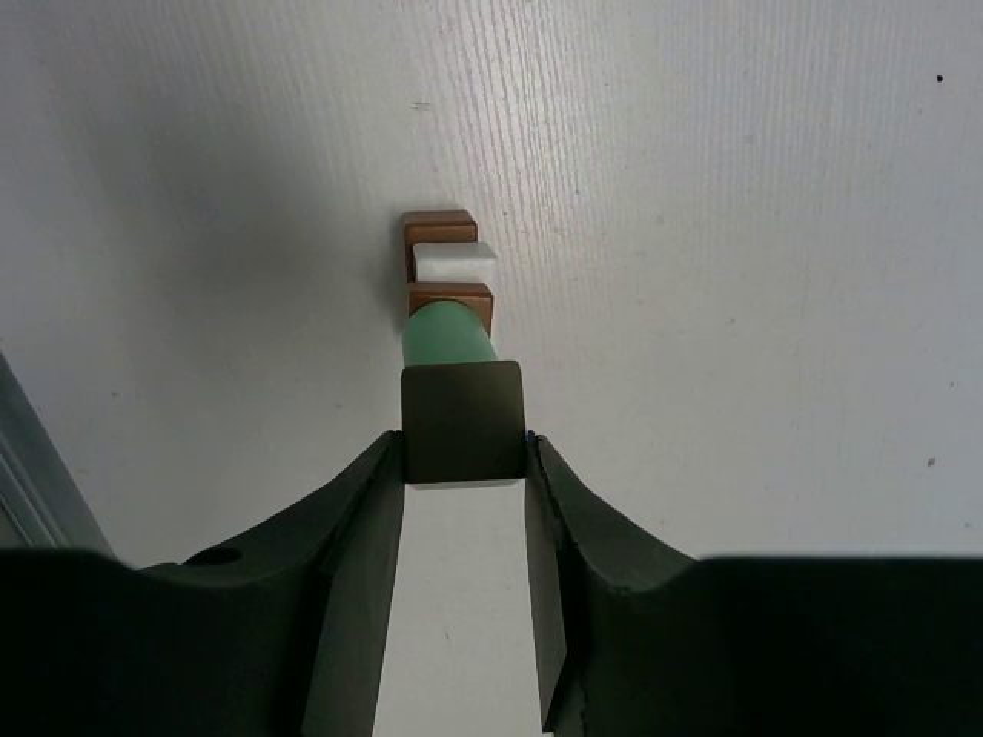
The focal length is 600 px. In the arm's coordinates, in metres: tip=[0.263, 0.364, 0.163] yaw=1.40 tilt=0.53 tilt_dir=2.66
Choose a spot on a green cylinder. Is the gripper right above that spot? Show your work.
Green cylinder: at (446, 330)
Where the gripper would land: (466, 444)
Error right in the picture ≈ 0.000 m
Error up in the picture ≈ 0.015 m
Picture right, in the arm's axes = (cos(yaw), sin(yaw)) = (cos(1.40), sin(1.40)) = (0.170, 0.985)
Picture up, in the arm's axes = (-sin(yaw), cos(yaw)) = (-0.985, 0.170)
Move = error right · picture right + error up · picture up = 0.000 · (0.170, 0.985) + 0.015 · (-0.985, 0.170) = (-0.015, 0.003) m
Goal = tip + move = (0.263, 0.364) + (-0.015, 0.003) = (0.248, 0.367) m
Distance to move = √((-0.015)² + 0.003²) = 0.015 m
Lined up (within 0.02 m)? 0.015 < 0.02, so yes
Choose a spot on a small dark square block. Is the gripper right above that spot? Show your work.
Small dark square block: at (463, 407)
Where the gripper would land: (466, 444)
Error right in the picture ≈ -0.001 m
Error up in the picture ≈ 0.012 m
Picture right, in the arm's axes = (cos(yaw), sin(yaw)) = (cos(1.40), sin(1.40)) = (0.170, 0.985)
Picture up, in the arm's axes = (-sin(yaw), cos(yaw)) = (-0.985, 0.170)
Move = error right · picture right + error up · picture up = -0.001 · (0.170, 0.985) + 0.012 · (-0.985, 0.170) = (-0.012, 0.001) m
Goal = tip + move = (0.263, 0.364) + (-0.012, 0.001) = (0.251, 0.365) m
Distance to move = √((-0.012)² + 0.001²) = 0.012 m
Lined up (within 0.02 m)? 0.012 < 0.02, so yes
